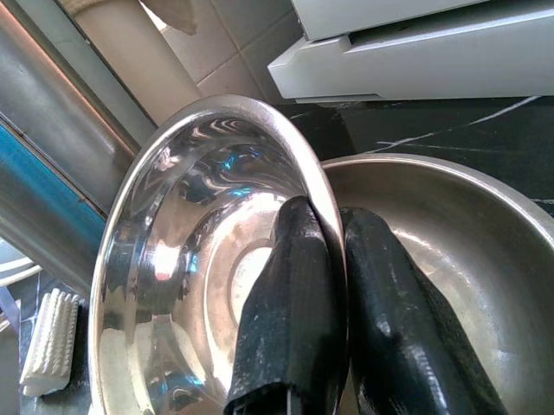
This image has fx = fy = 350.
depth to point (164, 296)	6.8 in
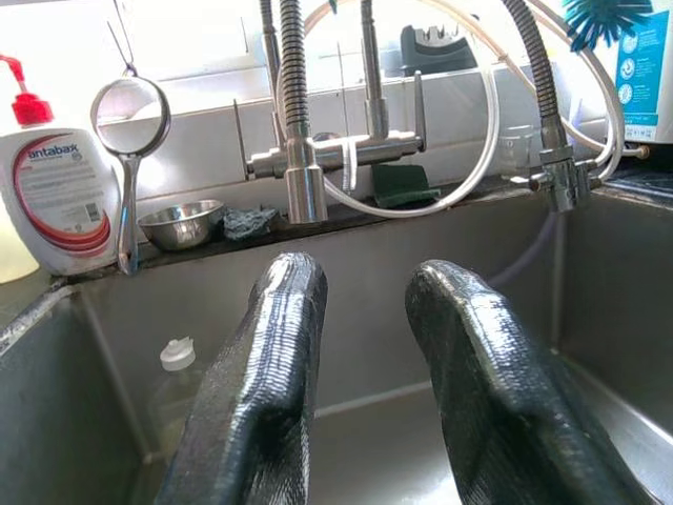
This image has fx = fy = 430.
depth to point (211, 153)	17.9 in
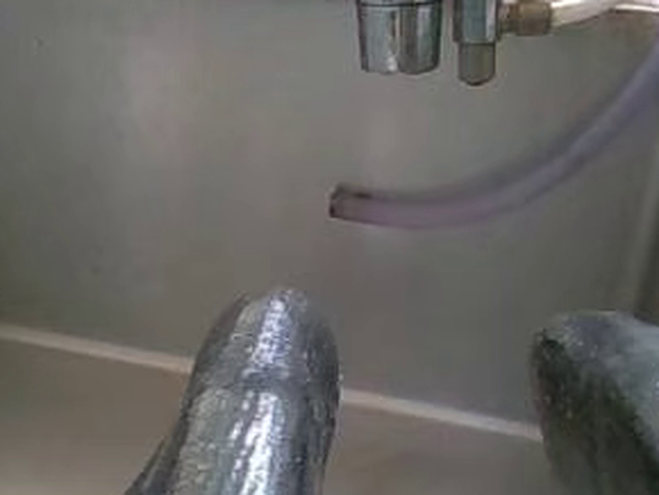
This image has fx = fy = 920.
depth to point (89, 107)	17.3 in
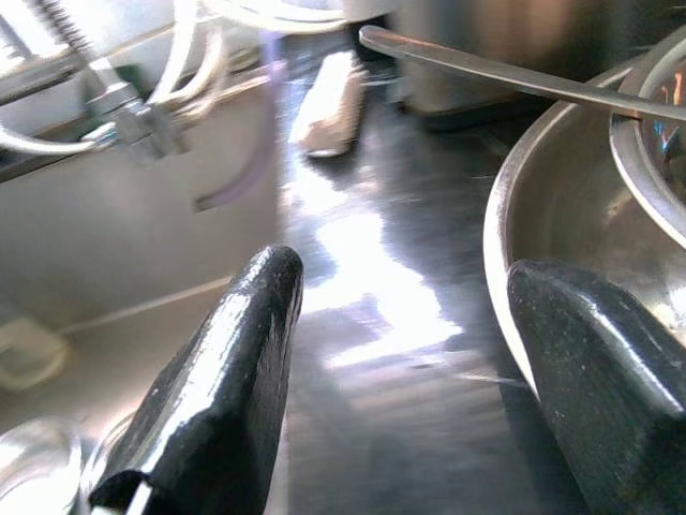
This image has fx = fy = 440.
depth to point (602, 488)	2.6 in
